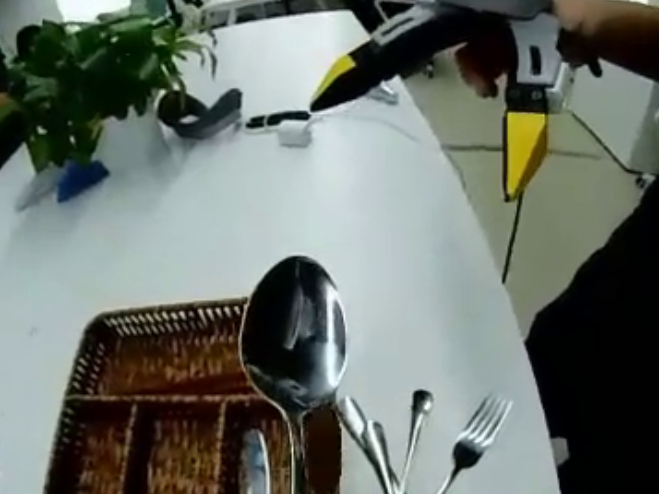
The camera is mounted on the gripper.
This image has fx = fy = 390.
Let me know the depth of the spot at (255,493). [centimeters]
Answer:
25.7 cm
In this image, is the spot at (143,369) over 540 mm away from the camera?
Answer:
no
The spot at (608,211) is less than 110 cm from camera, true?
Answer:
no
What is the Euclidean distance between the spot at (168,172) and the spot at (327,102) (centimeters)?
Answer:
44.7 cm
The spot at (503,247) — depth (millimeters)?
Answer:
1438 mm
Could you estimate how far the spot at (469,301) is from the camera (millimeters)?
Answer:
385 mm
